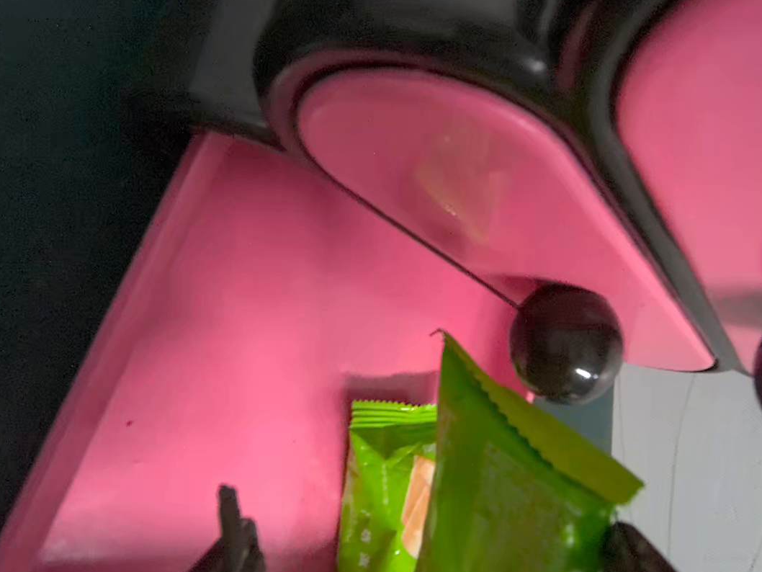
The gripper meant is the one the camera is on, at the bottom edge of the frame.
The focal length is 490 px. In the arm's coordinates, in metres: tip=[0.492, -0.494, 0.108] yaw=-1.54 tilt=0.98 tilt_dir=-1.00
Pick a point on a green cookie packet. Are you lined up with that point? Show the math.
Green cookie packet: at (387, 485)
Spot straight below the gripper: (220, 450)
Offset right in the image ≈ 0.048 m
Offset up in the image ≈ -0.020 m
Image right, in the arm's axes = (cos(yaw), sin(yaw)) = (cos(-1.54), sin(-1.54)) = (0.031, -1.000)
Image up, in the arm's axes = (-sin(yaw), cos(yaw)) = (1.000, 0.031)
Move = offset right × image right + offset up × image up = 0.048 × (0.031, -1.000) + (-0.020) × (1.000, 0.031) = (-0.019, -0.049) m
Goal = tip + move = (0.492, -0.494) + (-0.019, -0.049) = (0.473, -0.543) m
Length of the move = √((-0.019)² + (-0.049)²) = 0.053 m
Lined up (within 0.02 m)? 0.053 ≥ 0.02, so no
